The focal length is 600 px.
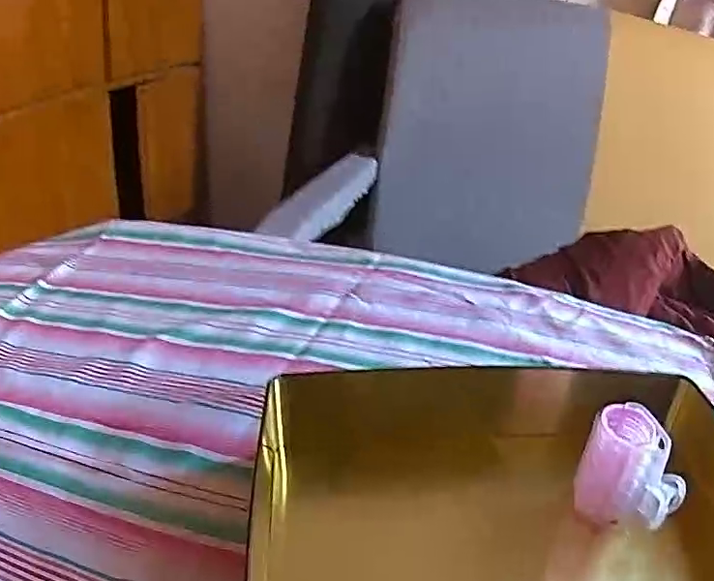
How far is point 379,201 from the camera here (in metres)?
1.123

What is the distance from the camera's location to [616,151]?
38.43 inches

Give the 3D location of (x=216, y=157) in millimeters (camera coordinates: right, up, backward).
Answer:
(-357, 359, -1498)

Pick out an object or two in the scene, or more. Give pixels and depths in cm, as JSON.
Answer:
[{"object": "gold tray", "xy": [289, 409], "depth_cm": 34.8}]

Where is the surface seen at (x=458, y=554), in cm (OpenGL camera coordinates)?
(5.3, -13.5, -28.3)

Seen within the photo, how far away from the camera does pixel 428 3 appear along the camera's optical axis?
1.042m

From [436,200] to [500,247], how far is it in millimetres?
143

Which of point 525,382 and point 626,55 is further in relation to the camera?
point 626,55

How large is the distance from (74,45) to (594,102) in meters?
0.904

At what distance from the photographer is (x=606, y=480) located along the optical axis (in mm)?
290

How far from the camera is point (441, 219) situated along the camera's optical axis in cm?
109.7

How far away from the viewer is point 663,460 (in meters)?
0.276

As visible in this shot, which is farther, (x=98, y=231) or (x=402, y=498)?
(x=98, y=231)

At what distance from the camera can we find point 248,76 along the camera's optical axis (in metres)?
1.398

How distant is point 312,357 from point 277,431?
0.122 metres

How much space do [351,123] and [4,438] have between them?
95.2cm

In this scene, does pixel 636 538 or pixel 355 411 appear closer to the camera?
pixel 636 538

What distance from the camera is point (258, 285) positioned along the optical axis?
56.8 centimetres
